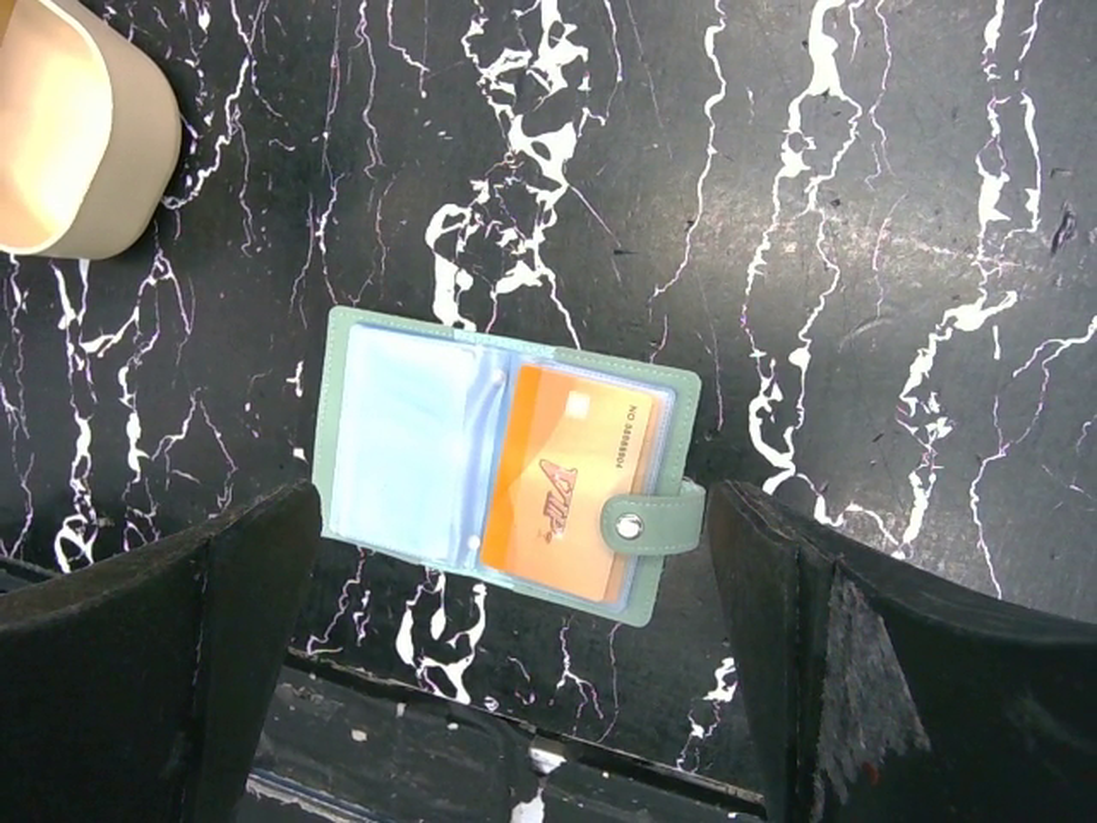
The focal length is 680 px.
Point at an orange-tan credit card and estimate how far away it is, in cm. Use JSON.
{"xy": [573, 444], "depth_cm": 26.4}
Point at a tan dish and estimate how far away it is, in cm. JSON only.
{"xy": [89, 112], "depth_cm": 31.2}
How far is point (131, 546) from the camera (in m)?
0.345
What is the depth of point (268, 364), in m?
0.308
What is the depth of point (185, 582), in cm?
9.1
